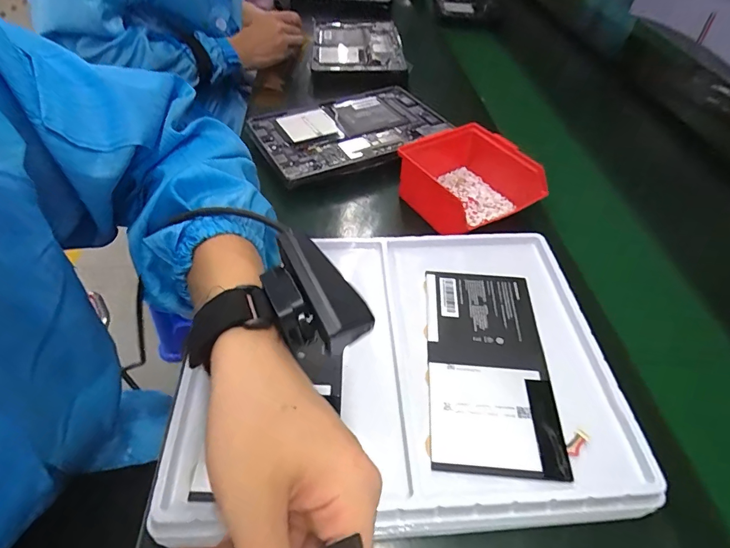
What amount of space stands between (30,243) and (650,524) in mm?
419

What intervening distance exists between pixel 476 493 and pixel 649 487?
0.364 feet

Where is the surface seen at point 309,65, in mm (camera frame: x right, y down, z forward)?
(-96, -361, 721)

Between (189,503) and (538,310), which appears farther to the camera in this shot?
(538,310)

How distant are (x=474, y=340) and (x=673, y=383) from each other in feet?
0.66

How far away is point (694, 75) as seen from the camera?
0.81 metres

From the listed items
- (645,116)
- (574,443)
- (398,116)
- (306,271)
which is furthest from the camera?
(645,116)

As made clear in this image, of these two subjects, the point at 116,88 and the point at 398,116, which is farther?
the point at 398,116

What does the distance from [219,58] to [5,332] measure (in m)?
0.58

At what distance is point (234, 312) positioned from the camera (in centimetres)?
21.0

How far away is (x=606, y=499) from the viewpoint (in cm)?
26.2

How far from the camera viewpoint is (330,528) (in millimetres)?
171

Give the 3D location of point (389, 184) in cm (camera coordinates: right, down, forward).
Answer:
(3.1, -11.2, 52.0)

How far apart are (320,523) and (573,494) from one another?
0.576 feet

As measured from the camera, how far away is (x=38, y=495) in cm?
25.1

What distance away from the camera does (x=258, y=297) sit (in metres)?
0.22

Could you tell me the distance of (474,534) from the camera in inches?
10.93

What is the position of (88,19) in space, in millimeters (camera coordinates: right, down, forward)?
(-364, -334, 547)

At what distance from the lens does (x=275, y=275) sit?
0.23 m

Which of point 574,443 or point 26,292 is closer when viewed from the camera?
point 26,292

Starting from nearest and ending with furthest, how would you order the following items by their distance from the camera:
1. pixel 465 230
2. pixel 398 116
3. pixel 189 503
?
1. pixel 189 503
2. pixel 465 230
3. pixel 398 116

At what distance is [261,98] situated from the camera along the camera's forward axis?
74.3 cm

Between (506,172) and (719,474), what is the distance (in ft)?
1.20
